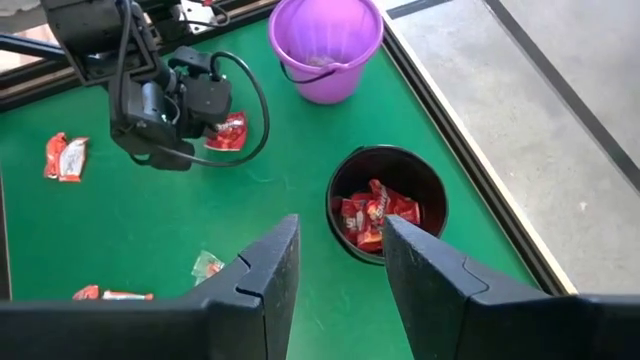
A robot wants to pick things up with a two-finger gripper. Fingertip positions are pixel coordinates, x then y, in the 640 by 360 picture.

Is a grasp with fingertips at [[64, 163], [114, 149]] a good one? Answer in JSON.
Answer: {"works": false, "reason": "finger_hits_object"}

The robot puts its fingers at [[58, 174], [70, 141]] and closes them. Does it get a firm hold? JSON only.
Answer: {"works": false, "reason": "too_narrow"}

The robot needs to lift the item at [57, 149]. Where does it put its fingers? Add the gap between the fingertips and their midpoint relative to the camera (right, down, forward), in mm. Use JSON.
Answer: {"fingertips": [[55, 182], [73, 134]], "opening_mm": 90, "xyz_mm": [-436, -34, 553]}

